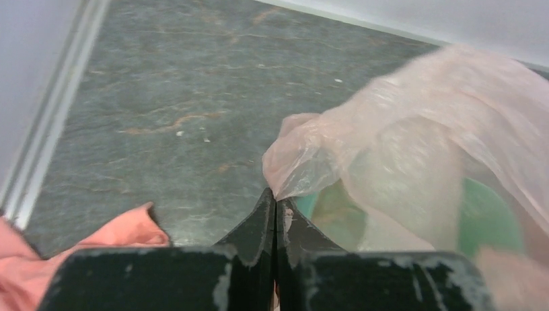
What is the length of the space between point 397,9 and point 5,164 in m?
0.777

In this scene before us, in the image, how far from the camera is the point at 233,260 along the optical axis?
3.6 centimetres

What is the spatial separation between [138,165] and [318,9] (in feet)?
1.596

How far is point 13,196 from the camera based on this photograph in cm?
44.7

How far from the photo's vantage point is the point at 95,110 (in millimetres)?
495

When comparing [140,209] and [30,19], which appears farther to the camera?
[30,19]

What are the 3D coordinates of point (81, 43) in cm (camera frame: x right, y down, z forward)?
(-34.8, -20.2, 52.7)

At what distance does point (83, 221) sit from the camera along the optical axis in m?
0.444

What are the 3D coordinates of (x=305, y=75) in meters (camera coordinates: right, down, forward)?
(0.061, -0.160, 0.579)

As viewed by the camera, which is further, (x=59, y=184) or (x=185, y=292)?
(x=59, y=184)

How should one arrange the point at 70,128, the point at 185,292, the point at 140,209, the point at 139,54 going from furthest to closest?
the point at 139,54 > the point at 70,128 > the point at 140,209 > the point at 185,292

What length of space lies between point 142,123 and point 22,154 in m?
0.186

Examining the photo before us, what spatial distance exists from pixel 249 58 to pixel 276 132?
0.161 metres

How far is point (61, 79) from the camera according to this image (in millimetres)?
503

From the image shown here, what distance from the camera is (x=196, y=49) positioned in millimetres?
558

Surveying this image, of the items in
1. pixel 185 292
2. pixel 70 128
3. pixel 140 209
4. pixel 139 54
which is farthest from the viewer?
pixel 139 54

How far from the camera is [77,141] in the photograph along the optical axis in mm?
475

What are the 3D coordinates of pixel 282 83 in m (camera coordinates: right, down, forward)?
(0.017, -0.140, 0.566)

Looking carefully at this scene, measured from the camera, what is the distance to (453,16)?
0.615 meters

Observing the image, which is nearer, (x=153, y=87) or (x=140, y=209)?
(x=140, y=209)

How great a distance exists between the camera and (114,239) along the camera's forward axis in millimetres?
435

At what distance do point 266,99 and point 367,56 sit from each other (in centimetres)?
24.9

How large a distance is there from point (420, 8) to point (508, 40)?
23.9cm
